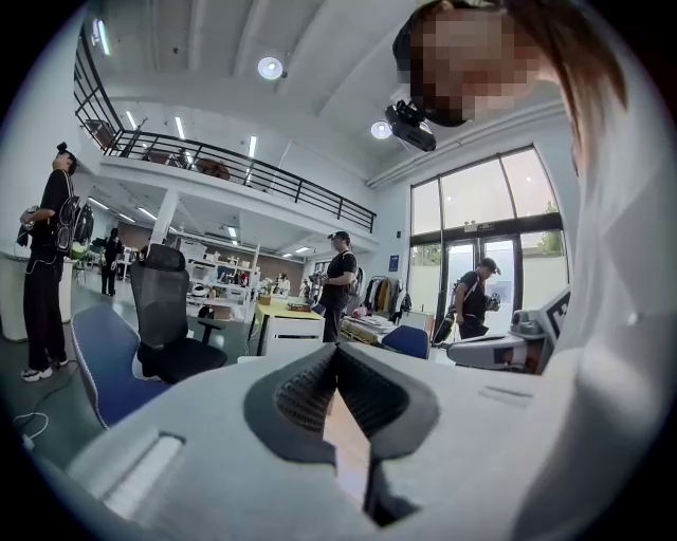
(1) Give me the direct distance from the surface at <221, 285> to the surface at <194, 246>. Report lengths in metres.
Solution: 0.979 metres
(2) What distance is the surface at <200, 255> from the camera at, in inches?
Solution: 103.9 inches
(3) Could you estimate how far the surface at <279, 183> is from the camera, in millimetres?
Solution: 3778 millimetres
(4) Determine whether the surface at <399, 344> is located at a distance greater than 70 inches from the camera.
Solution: Nope
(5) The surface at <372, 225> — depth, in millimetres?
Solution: 5101 millimetres
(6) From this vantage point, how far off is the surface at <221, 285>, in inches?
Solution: 107.1 inches
